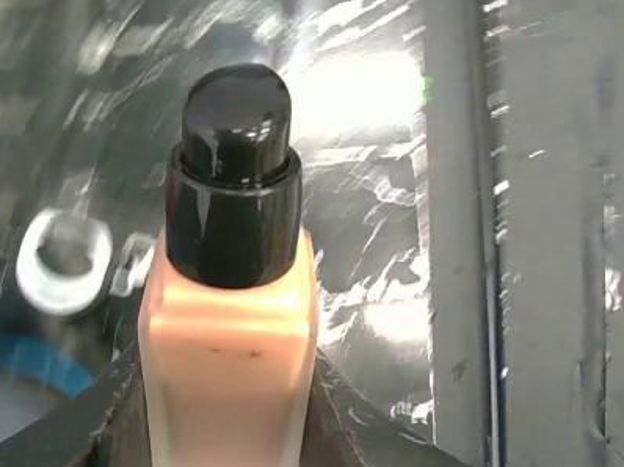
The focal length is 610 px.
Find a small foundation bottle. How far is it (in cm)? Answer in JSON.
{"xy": [229, 306], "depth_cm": 10.6}
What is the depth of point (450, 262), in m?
0.365
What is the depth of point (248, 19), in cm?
34.1
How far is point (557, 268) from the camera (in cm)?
35.9
